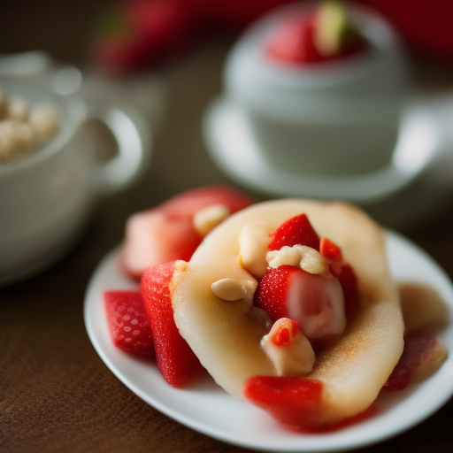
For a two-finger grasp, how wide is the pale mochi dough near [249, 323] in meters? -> 0.079
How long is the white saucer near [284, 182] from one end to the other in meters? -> 0.124
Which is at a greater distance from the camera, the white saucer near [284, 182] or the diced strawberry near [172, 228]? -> white saucer
